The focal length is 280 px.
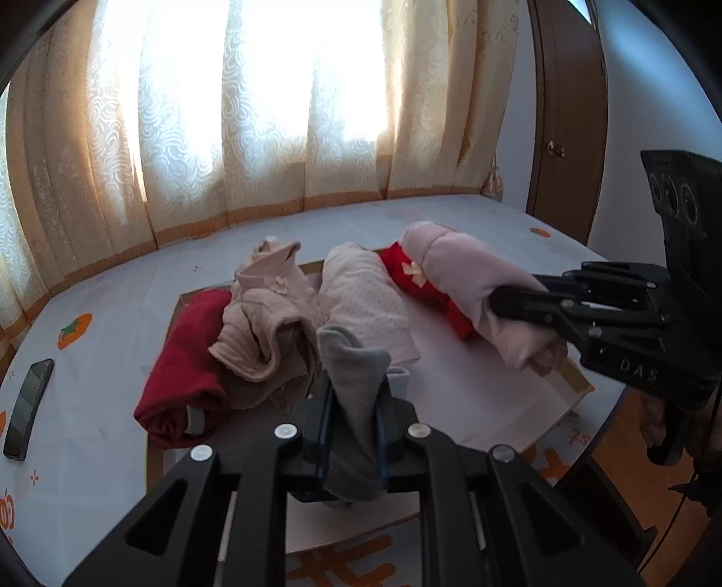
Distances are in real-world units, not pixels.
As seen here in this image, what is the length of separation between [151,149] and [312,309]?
39.3 centimetres

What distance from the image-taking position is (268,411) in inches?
6.56

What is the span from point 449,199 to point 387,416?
23.19 inches

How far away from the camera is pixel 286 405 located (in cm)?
16.0

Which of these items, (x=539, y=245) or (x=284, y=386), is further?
(x=539, y=245)

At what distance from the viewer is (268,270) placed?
0.581ft

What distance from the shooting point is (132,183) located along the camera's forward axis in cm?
31.0

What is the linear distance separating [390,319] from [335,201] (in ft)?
1.291

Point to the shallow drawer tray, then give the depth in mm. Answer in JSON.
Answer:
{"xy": [573, 384], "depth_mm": 145}

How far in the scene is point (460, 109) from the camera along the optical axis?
43.5 centimetres

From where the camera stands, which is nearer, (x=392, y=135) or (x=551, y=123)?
(x=392, y=135)

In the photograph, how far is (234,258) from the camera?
0.349 meters

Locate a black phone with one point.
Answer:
[27, 407]

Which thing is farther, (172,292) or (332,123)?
(332,123)

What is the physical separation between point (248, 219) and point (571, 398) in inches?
20.24

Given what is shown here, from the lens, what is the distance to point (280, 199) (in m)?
0.457

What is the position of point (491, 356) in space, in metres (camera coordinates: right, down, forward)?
(0.109, 0.037, 0.195)

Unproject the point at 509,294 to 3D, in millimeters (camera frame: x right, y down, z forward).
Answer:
(80, -7, 125)

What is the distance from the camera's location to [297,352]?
16.1 centimetres
